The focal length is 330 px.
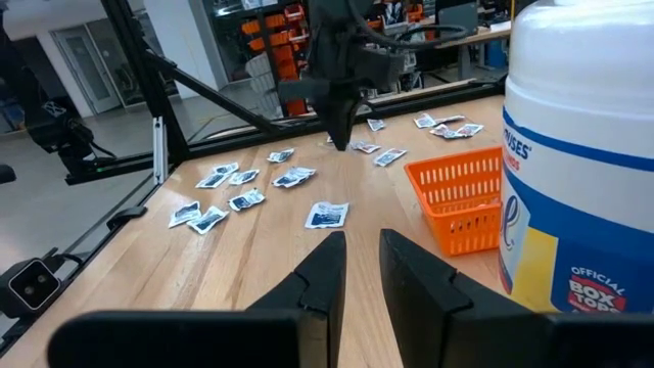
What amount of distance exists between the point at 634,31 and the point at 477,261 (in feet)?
0.83

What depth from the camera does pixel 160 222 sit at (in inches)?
19.89

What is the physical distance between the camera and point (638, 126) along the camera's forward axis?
7.8 centimetres

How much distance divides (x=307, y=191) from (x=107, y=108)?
569.0cm

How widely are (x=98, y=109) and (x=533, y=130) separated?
604.3cm

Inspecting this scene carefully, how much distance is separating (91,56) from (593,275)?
5.96 meters

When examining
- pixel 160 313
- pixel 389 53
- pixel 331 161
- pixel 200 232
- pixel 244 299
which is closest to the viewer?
pixel 160 313

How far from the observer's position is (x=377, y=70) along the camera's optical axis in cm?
38.9

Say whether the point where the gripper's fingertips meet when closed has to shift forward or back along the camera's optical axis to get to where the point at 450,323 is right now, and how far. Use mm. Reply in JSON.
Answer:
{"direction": "back", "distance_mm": 52}

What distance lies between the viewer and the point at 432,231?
0.34m

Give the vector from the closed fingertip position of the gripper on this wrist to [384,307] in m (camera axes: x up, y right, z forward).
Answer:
(-0.083, 0.039, 0.169)

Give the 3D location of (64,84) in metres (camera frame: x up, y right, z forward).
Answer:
(1.443, -3.705, 4.647)

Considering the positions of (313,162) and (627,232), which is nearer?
(627,232)

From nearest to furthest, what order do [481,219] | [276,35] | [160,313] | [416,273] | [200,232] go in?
[160,313] < [416,273] < [481,219] < [200,232] < [276,35]

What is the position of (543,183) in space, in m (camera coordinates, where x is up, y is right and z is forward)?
(0.001, 0.070, 0.107)

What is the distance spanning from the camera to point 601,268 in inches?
3.86

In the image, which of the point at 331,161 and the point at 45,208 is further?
the point at 45,208

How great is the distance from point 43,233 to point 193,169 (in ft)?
8.84

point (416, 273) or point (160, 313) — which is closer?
point (160, 313)

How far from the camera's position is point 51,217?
2.79 m

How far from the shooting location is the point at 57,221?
2.69m

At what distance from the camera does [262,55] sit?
9.647 feet

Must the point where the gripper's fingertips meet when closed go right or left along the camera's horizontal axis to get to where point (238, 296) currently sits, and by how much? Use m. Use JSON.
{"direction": "left", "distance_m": 0.096}

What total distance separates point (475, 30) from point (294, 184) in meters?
2.15

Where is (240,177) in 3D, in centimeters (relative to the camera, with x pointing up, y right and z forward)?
(1.6, -15.3, 59.3)

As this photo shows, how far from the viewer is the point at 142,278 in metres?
0.38

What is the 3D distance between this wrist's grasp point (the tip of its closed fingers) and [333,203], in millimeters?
335
